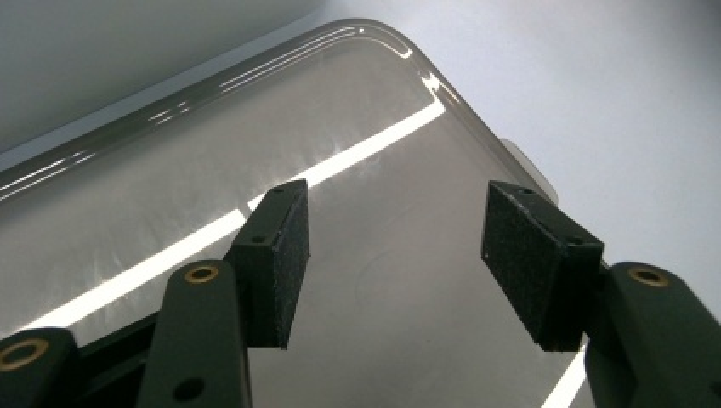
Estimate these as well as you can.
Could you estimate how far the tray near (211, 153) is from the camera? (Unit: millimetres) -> 151 millimetres
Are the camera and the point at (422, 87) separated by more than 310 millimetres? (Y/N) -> N
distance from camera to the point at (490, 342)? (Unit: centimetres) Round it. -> 15 centimetres
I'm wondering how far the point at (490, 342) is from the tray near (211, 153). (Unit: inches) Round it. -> 5 inches
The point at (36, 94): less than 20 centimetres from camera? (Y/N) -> Y
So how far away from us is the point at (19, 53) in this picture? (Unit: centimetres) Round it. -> 11 centimetres
